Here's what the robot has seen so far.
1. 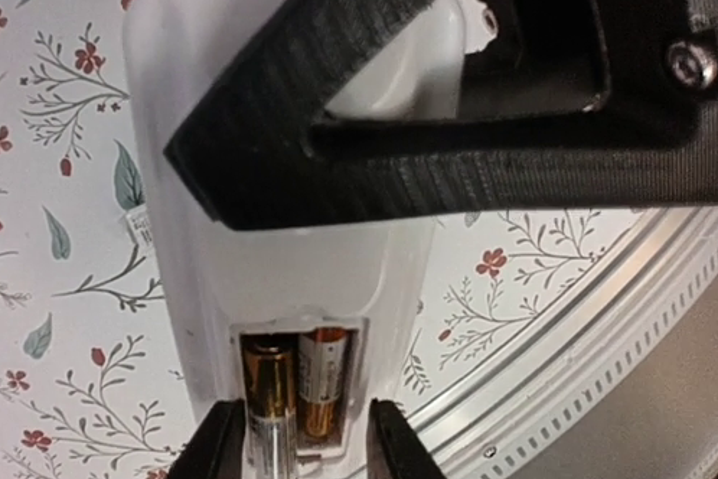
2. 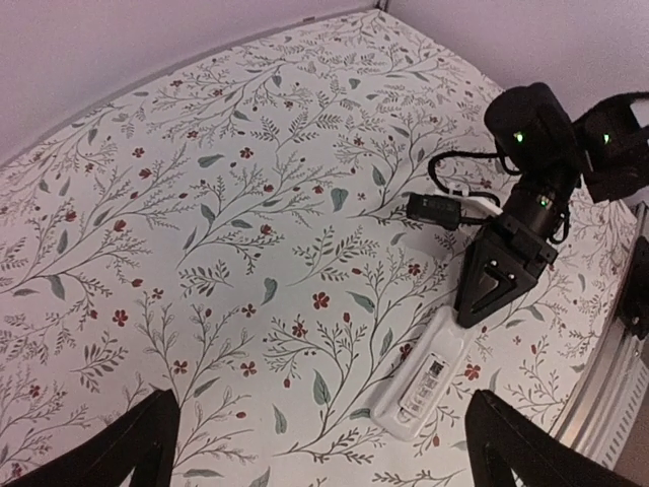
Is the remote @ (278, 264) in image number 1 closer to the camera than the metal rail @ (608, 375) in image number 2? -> yes
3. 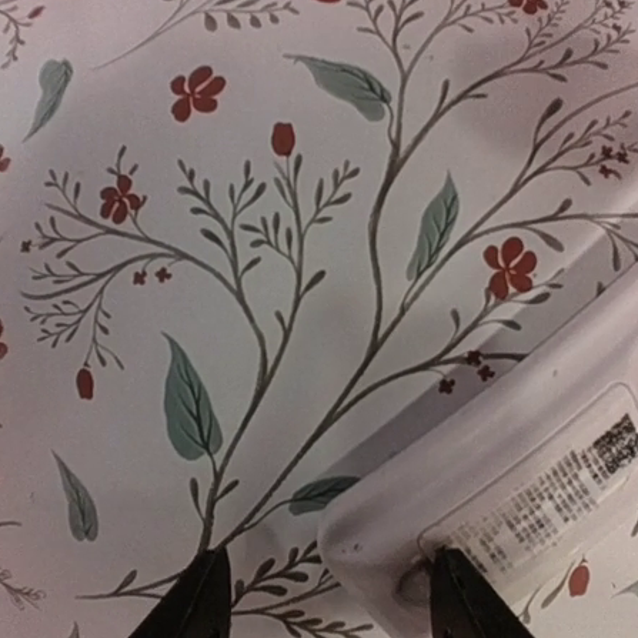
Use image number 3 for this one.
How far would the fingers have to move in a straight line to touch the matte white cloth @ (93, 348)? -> 8.2cm
